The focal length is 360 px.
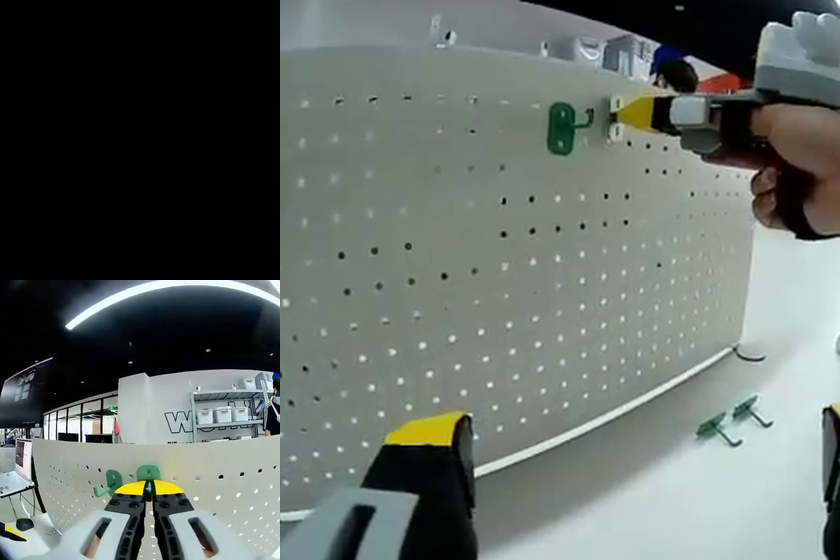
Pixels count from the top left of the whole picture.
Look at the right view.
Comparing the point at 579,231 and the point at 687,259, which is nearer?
the point at 579,231

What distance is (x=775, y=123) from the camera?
175 millimetres

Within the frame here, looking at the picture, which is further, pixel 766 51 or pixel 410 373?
pixel 410 373

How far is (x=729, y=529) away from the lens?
0.749ft

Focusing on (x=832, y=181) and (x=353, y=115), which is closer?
(x=832, y=181)

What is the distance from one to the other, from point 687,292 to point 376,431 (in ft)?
1.245

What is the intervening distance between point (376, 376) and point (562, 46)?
9.774ft

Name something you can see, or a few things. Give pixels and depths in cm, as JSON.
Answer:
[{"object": "mounted hook", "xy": [564, 127], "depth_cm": 28.0}]

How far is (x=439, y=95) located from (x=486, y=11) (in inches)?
113.75

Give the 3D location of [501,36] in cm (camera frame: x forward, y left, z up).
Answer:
(238.3, 58.9, 191.4)

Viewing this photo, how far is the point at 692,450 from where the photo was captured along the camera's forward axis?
0.335m

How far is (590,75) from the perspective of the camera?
27.8 centimetres

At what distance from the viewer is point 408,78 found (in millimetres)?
207

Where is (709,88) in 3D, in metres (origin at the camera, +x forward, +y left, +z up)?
(3.664, -1.747, 2.378)

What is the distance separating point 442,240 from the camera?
10.09 inches

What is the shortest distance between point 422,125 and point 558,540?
33.6 centimetres

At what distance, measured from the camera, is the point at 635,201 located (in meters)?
0.343

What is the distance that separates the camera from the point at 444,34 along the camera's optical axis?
1.806 meters
